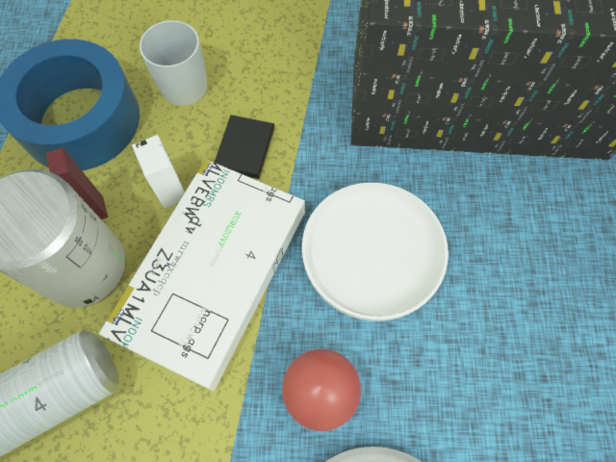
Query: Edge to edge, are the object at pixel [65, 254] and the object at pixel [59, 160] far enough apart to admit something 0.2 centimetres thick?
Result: Yes
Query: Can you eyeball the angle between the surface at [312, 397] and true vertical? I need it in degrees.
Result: 68
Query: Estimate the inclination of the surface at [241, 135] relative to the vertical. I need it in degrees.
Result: 90
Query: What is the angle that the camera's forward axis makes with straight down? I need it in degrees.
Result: 22
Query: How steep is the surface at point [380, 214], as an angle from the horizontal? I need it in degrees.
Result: 0
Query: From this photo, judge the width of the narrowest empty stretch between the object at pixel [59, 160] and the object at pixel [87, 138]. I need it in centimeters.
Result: 3.3
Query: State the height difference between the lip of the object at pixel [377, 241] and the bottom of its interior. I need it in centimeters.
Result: 1.8
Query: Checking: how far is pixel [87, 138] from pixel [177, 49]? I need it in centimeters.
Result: 13.1
